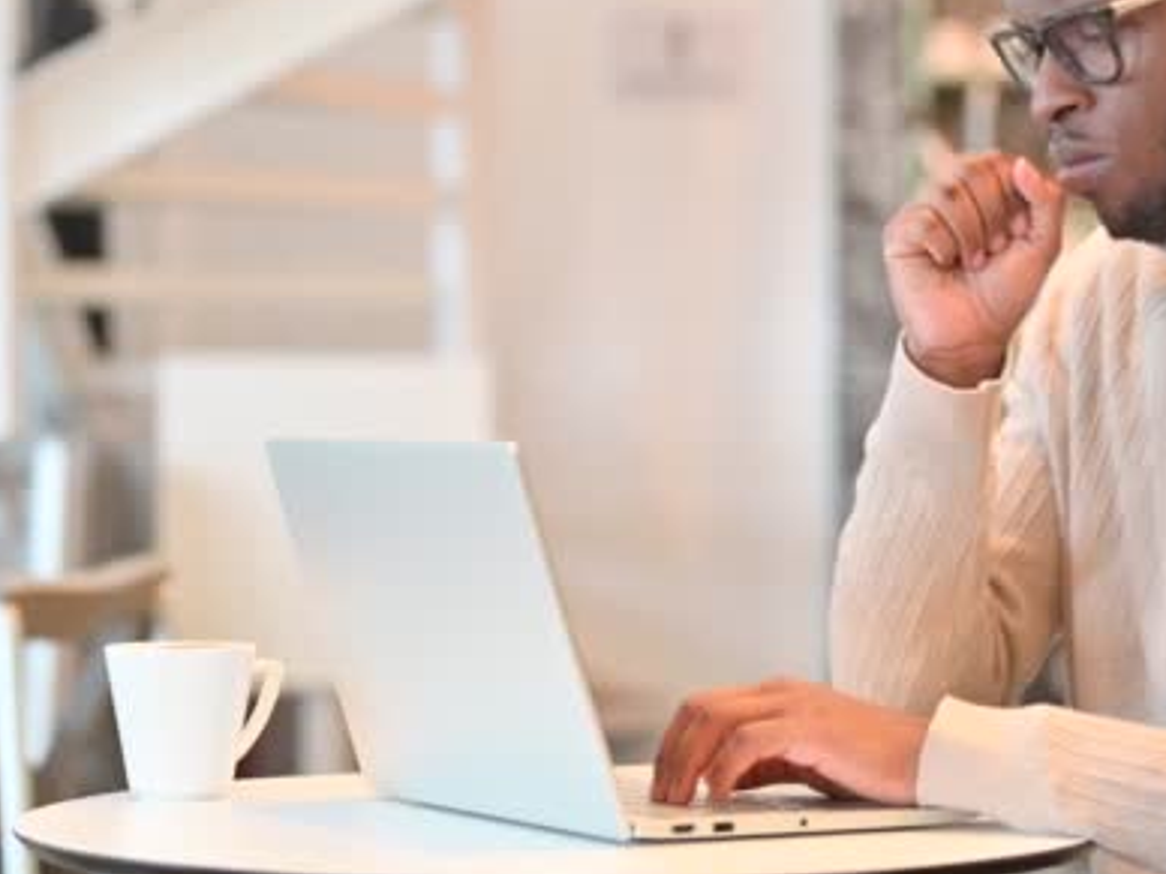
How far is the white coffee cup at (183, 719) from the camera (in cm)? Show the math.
Endpoints: (107, 675), (284, 675)
Physical size ≈ 10.5 cm
Size in pixels = 284 - 107 = 177 px
Focal length ≈ 5180 px
Depth = focal length · physical size / size in pixels = 5180 · 10.5 / 177 = 307.3 cm
